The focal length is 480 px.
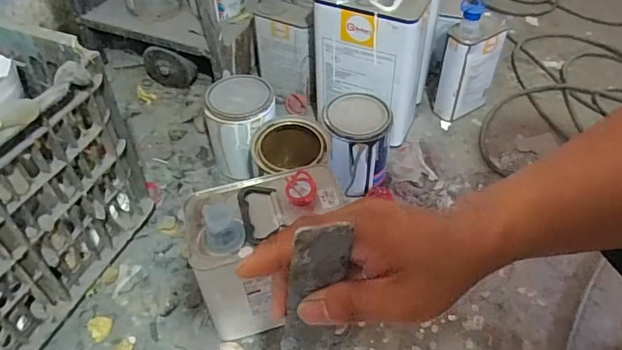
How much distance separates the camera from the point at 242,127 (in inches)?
28.43

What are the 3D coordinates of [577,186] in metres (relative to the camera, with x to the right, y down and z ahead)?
(0.167, 0.007, 0.287)

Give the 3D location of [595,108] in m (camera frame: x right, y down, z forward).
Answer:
(0.572, -0.134, 0.906)

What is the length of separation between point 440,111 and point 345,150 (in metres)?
0.279

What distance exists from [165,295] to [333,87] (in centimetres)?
39.7

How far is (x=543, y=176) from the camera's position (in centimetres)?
29.1

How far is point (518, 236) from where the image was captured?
0.944 ft

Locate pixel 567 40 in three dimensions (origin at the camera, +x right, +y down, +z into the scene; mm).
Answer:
(612, -323, 1072)

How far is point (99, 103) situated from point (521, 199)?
471 millimetres

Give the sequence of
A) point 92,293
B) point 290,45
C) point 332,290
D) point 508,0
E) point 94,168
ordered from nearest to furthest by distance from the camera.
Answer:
point 332,290 < point 94,168 < point 92,293 < point 290,45 < point 508,0

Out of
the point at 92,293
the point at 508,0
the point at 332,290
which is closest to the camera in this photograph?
the point at 332,290

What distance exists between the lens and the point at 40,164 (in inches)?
20.45

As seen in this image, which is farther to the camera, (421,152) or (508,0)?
(508,0)

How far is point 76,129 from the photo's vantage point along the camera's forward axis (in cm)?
54.7

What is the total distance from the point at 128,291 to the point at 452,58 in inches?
23.45

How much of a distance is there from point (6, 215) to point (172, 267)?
0.232m

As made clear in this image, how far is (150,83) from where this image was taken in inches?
38.03

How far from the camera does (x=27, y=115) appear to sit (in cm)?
46.6

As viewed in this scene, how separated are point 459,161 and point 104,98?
558 mm

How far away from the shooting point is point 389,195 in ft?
2.502

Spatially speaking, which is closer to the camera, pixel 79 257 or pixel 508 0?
pixel 79 257

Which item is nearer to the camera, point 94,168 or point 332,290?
point 332,290

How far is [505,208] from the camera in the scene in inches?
11.15
